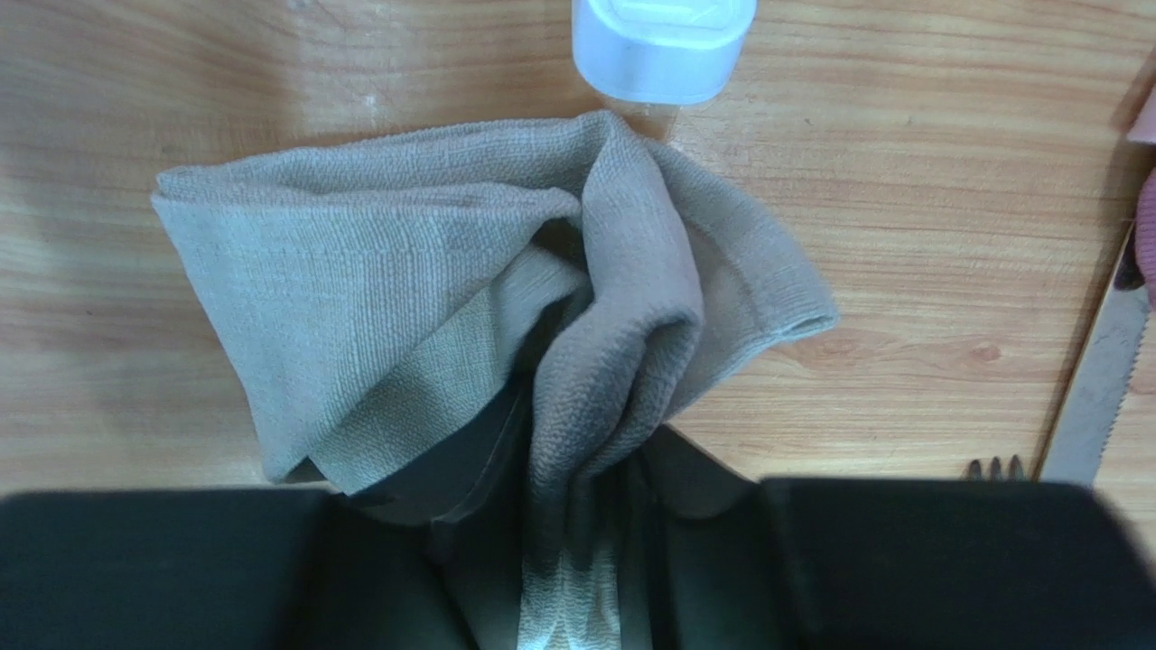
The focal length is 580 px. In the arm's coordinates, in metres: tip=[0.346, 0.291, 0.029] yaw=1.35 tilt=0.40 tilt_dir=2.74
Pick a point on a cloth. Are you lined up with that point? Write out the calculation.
Cloth: pixel (419, 260)
Where the gripper would land: (568, 389)
Error right in the image ≈ -0.029 m
Error up in the image ≈ 0.044 m
Image right, in the arm's axes = (cos(yaw), sin(yaw)) = (cos(1.35), sin(1.35)) = (0.219, 0.976)
Image up, in the arm's axes = (-sin(yaw), cos(yaw)) = (-0.976, 0.219)
Move = error right * image right + error up * image up = -0.029 * (0.219, 0.976) + 0.044 * (-0.976, 0.219) = (-0.049, -0.019) m
New position = tip + move = (0.346, 0.291) + (-0.049, -0.019) = (0.297, 0.272) m
Distance to move = sqrt((-0.049)^2 + (-0.019)^2) = 0.053 m
Lined up (within 0.02 m)? 0.053 >= 0.02, so no
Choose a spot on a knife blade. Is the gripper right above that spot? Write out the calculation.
Knife blade: pixel (1097, 386)
Where the gripper would land: (568, 389)
Error right in the image ≈ 0.159 m
Error up in the image ≈ -0.015 m
Image right, in the arm's axes = (cos(yaw), sin(yaw)) = (cos(1.35), sin(1.35)) = (0.219, 0.976)
Image up, in the arm's axes = (-sin(yaw), cos(yaw)) = (-0.976, 0.219)
Move = error right * image right + error up * image up = 0.159 * (0.219, 0.976) + (-0.015) * (-0.976, 0.219) = (0.049, 0.152) m
New position = tip + move = (0.346, 0.291) + (0.049, 0.152) = (0.395, 0.443) m
Distance to move = sqrt(0.049^2 + 0.152^2) = 0.160 m
Lined up (within 0.02 m)? 0.160 >= 0.02, so no
